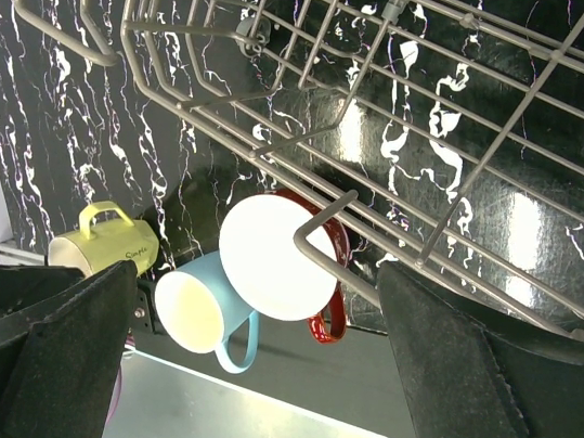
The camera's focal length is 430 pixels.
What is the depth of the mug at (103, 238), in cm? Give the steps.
Actual size ~ 11.8 cm
Endpoints: (51, 242), (155, 235)
Size in pixels = sqrt((155 - 51)**2 + (242 - 235)**2) = 104 px
Distance = focal length * actual size / size in pixels = 430 * 11.8 / 104 = 48.8 cm
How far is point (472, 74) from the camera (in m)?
0.311
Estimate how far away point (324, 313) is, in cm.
38.4
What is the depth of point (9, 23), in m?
0.588
